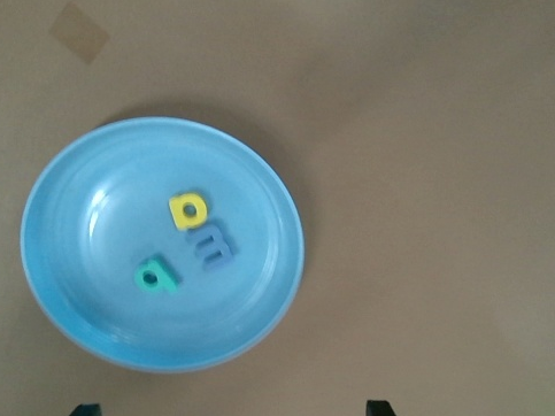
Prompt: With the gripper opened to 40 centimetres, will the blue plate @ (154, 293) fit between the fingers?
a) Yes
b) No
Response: a)

